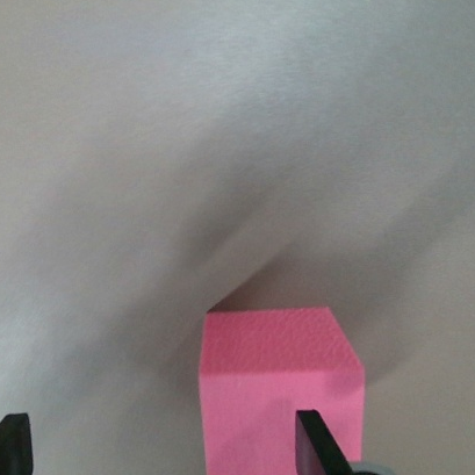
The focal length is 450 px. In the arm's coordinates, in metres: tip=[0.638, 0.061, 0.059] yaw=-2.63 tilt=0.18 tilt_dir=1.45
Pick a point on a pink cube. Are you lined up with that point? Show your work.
Pink cube: pixel (273, 362)
Going straight down, the gripper lands at: (185, 339)
Offset right in the image ≈ 0.040 m
Offset up in the image ≈ 0.016 m (measured parallel to the ground, though from here the point appears below the landing spot)
Image right, in the arm's axes = (cos(yaw), sin(yaw)) = (cos(-2.63), sin(-2.63)) = (-0.872, -0.490)
Image up, in the arm's axes = (-sin(yaw), cos(yaw)) = (0.490, -0.872)
Move = offset right · image right + offset up · image up = 0.040 · (-0.872, -0.490) + 0.016 · (0.490, -0.872) = (-0.027, -0.034) m
Goal = tip + move = (0.638, 0.061) + (-0.027, -0.034) = (0.611, 0.027) m
Length of the move = √((-0.027)² + (-0.034)²) = 0.043 m
Lined up (within 0.02 m)? 0.043 ≥ 0.02, so no
